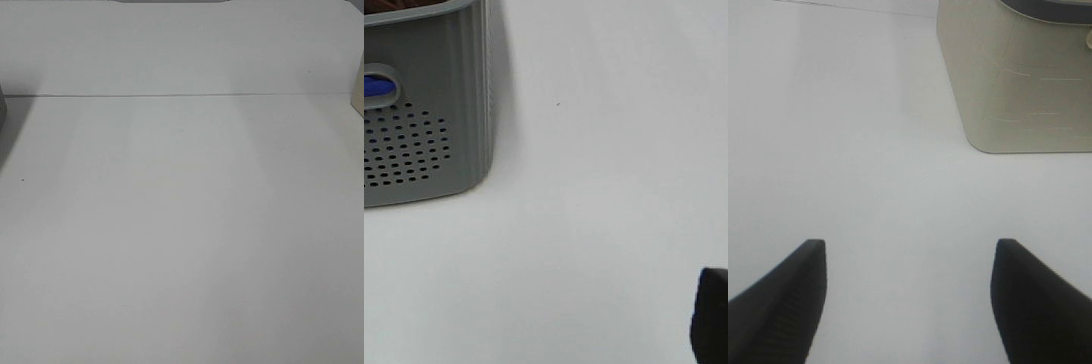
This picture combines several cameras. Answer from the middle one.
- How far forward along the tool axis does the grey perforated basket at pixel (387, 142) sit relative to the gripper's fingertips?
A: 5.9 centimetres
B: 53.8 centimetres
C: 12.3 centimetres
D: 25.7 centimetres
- D
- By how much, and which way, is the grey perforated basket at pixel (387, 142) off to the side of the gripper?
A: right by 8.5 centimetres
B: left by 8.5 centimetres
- B
